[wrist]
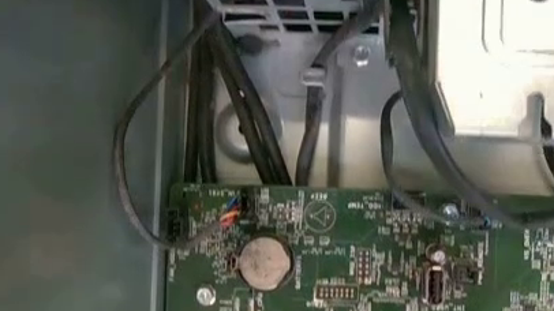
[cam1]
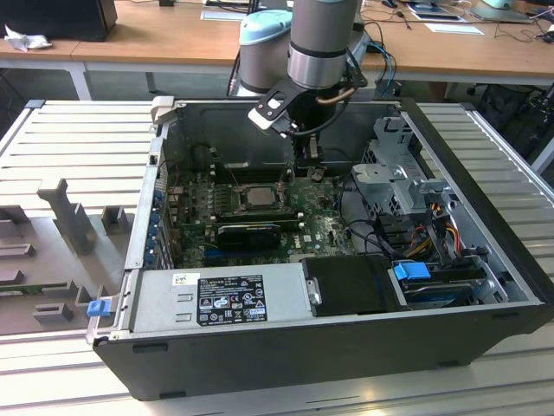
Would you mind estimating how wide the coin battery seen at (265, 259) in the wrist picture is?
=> 2.0 cm
